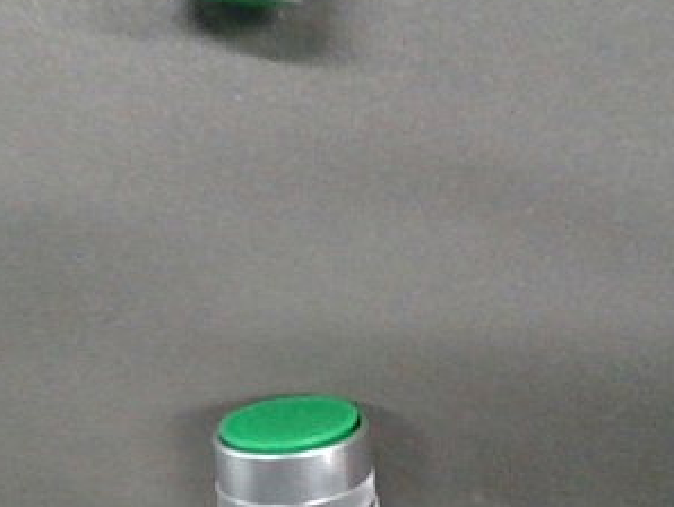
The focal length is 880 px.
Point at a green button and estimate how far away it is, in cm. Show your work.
Position in the image: (286, 424)
Opposite edges: (221, 436), (359, 413)
Span in the image = √((359 - 221)² + (436 - 413)²) = 140 px
Actual span ≈ 2.4 cm
Distance = focal length × actual span / span in the image = 880 × 2.4 / 140 = 15.1 cm
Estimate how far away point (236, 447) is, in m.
0.145
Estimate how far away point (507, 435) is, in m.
0.165
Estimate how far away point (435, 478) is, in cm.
16.8
